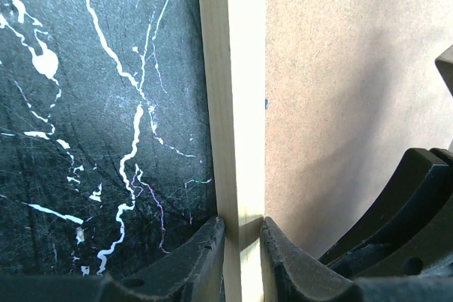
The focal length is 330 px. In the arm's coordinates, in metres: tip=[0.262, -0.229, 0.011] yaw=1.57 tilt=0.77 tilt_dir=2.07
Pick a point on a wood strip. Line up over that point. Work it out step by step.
Wood strip: pixel (233, 18)
Spot straight below the gripper: (239, 221)
Error right in the picture ≈ -0.005 m
Error up in the picture ≈ 0.084 m
Picture right, in the arm's axes = (cos(yaw), sin(yaw)) = (cos(1.57), sin(1.57)) = (0.001, 1.000)
Picture up, in the arm's axes = (-sin(yaw), cos(yaw)) = (-1.000, 0.001)
Move = error right * picture right + error up * picture up = -0.005 * (0.001, 1.000) + 0.084 * (-1.000, 0.001) = (-0.084, -0.005) m
Target = tip + move = (0.262, -0.229) + (-0.084, -0.005) = (0.178, -0.234) m
Distance to move = sqrt((-0.084)^2 + (-0.005)^2) = 0.084 m
Lined up before moving (within 0.02 m)? 0.084 >= 0.02, so no
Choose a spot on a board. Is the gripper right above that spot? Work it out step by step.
Board: pixel (74, 187)
Spot straight below the gripper: (239, 221)
Error right in the picture ≈ -0.061 m
Error up in the picture ≈ 0.039 m
Picture right, in the arm's axes = (cos(yaw), sin(yaw)) = (cos(1.57), sin(1.57)) = (0.001, 1.000)
Picture up, in the arm's axes = (-sin(yaw), cos(yaw)) = (-1.000, 0.001)
Move = error right * picture right + error up * picture up = -0.061 * (0.001, 1.000) + 0.039 * (-1.000, 0.001) = (-0.039, -0.061) m
Target = tip + move = (0.262, -0.229) + (-0.039, -0.061) = (0.223, -0.290) m
Distance to move = sqrt((-0.039)^2 + (-0.061)^2) = 0.072 m
Lined up (within 0.02 m)? 0.072 >= 0.02, so no
